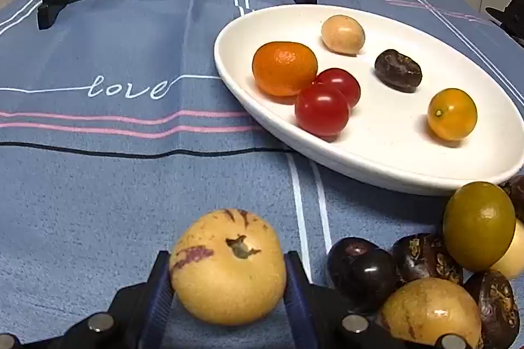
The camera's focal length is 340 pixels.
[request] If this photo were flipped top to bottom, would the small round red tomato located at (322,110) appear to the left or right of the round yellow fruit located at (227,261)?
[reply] Right.
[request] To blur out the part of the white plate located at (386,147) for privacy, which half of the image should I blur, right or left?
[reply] Right.
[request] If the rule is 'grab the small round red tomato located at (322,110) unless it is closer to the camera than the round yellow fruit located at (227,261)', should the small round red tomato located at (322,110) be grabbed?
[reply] Yes.
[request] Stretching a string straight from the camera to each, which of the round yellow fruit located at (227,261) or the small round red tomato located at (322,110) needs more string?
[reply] The small round red tomato.
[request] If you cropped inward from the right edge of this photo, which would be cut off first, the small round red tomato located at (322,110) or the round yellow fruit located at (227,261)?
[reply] The small round red tomato.
